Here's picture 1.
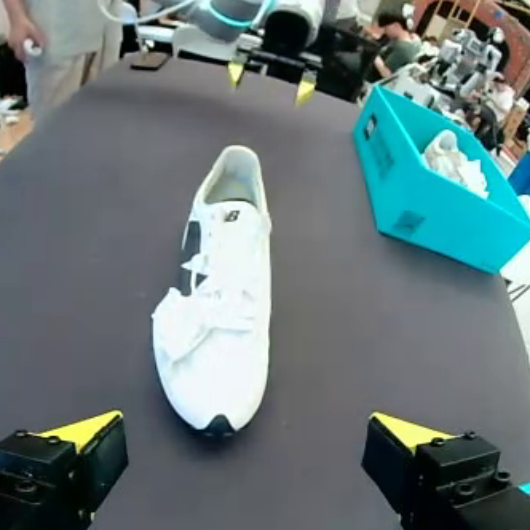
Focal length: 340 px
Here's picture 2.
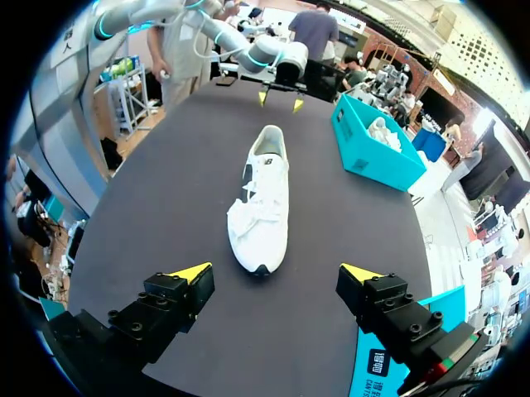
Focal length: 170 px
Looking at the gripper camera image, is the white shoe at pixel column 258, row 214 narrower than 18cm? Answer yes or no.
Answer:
yes
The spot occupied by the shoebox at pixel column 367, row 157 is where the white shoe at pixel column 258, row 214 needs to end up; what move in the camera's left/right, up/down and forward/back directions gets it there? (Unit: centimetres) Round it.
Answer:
30cm right, then 15cm up, then 18cm forward
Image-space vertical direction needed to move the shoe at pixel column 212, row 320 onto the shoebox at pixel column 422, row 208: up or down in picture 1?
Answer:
up
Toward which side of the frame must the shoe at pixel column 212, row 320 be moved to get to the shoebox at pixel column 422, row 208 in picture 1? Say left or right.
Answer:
right
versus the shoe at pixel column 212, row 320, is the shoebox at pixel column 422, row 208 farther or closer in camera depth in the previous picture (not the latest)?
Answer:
farther
